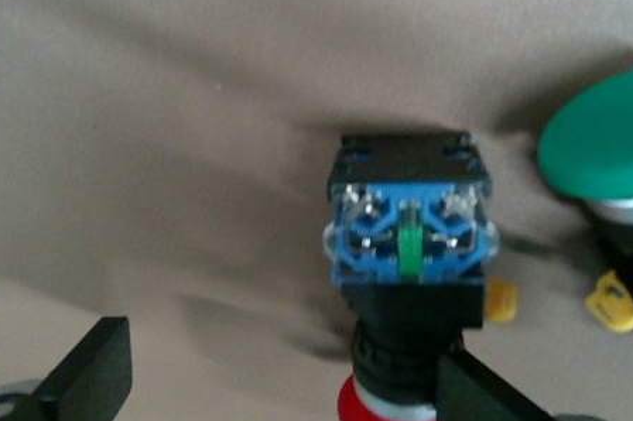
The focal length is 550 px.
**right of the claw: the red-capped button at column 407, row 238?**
yes

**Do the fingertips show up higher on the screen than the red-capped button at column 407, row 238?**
no

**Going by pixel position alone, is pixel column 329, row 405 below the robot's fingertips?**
yes

